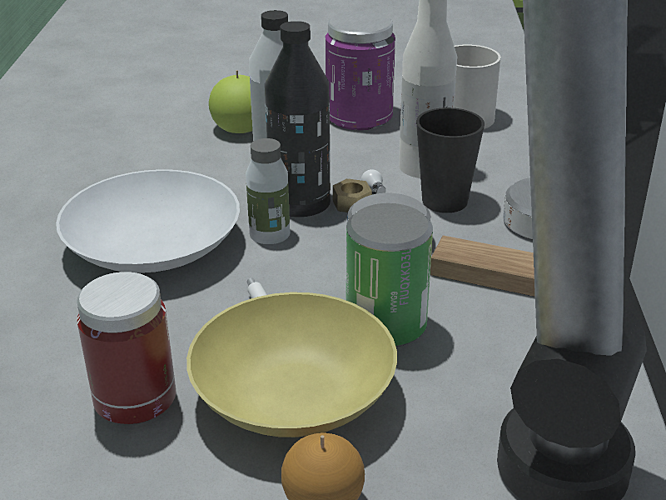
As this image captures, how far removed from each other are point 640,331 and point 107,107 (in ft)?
2.72

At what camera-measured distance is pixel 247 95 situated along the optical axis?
1150mm

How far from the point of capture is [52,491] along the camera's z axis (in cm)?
70.1

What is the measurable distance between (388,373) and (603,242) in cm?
23.5

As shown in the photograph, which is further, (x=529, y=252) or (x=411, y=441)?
(x=529, y=252)

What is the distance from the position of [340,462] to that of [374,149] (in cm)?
57.2

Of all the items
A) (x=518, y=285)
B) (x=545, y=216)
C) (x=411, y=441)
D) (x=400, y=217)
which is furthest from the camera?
(x=518, y=285)

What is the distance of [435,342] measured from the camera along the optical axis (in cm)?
84.4

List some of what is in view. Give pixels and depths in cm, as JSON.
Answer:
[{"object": "cup", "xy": [448, 157], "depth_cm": 98.3}, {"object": "bottle", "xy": [267, 193], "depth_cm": 94.6}]

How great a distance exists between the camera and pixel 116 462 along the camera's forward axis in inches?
28.53

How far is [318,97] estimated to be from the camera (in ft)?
3.14

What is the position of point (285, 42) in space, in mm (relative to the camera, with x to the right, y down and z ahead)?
(-47, -207, 937)

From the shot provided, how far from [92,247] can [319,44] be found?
0.62m

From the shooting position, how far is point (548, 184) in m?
0.57

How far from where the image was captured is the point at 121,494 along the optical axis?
69.8cm

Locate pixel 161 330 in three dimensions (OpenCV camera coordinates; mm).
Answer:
(-132, 62, 729)

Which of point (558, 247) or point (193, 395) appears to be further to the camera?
point (193, 395)

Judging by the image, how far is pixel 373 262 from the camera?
787mm
